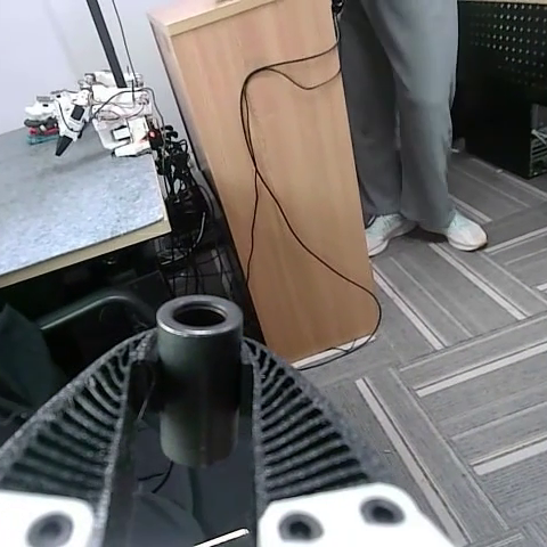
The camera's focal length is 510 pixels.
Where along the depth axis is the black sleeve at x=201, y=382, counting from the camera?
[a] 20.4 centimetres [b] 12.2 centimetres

b

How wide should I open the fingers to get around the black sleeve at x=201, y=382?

2.1 centimetres.

